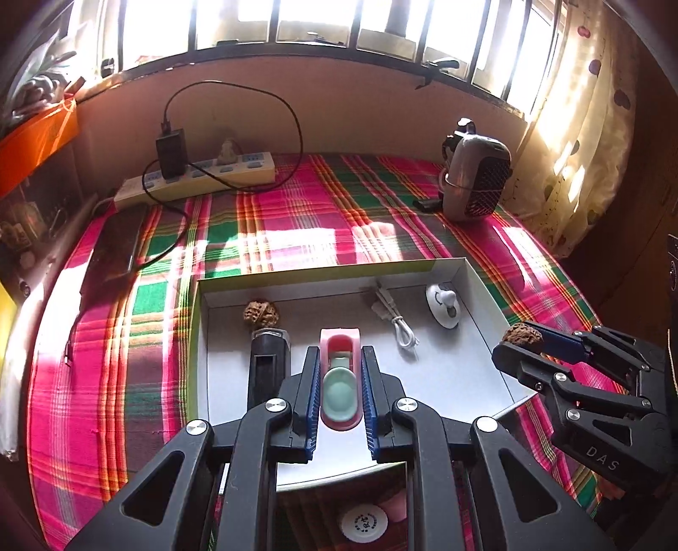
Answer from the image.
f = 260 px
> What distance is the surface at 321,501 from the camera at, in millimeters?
roughly 122 millimeters
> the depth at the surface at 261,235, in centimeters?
roughly 26.9 centimeters
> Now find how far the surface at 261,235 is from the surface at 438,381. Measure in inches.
roughly 8.8 inches
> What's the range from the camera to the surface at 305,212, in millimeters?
roughly 313 millimeters
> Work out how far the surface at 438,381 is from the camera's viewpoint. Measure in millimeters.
roughly 186 millimeters
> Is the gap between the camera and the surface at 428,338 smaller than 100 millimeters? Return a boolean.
false
